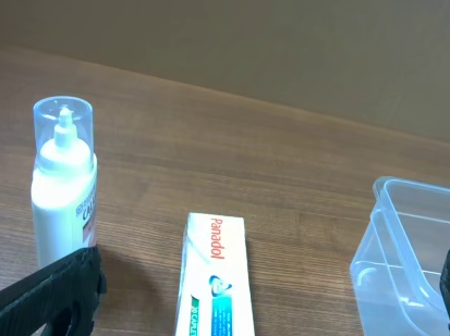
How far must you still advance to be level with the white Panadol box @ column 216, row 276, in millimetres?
118 millimeters
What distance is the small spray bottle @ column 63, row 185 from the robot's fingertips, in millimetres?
157 millimeters
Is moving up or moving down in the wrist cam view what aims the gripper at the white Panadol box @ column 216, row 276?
down
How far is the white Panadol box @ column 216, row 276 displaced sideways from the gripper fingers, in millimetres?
left: 42 millimeters
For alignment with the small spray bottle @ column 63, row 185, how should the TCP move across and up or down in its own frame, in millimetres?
left: 118 millimeters, down: 38 millimeters
